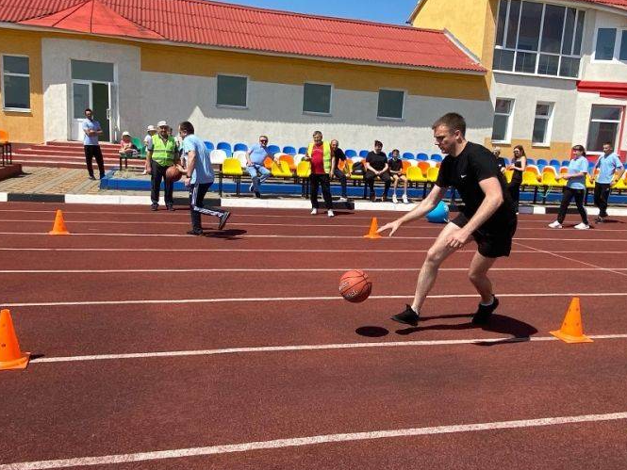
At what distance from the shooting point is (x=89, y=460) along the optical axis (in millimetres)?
3443

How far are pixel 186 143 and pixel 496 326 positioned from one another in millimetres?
6538

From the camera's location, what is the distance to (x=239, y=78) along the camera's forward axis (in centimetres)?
2433

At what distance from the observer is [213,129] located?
24.0 meters

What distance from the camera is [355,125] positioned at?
85.0 feet

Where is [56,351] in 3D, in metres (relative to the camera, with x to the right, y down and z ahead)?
(-2.27, 1.03, 5.10)

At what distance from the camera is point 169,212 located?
13790mm

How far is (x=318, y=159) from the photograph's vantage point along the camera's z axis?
1390 cm

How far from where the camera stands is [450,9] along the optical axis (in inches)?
1183

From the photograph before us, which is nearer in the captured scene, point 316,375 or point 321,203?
point 316,375

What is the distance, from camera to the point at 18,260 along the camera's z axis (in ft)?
27.8

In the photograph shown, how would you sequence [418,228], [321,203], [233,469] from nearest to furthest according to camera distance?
[233,469] → [418,228] → [321,203]

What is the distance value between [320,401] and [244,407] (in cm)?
57

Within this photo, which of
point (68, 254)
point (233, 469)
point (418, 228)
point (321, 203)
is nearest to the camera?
point (233, 469)

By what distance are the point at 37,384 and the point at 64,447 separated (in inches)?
41.5

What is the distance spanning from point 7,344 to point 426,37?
91.6 ft

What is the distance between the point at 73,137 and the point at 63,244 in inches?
555

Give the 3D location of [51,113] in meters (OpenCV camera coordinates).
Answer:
(-9.77, -4.53, 21.70)

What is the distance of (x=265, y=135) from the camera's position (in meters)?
24.8

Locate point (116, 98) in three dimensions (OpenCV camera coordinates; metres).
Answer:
(-7.57, -5.25, 22.39)

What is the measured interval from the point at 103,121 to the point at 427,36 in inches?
646

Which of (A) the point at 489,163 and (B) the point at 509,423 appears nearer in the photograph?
(B) the point at 509,423

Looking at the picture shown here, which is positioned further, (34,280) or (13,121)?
(13,121)
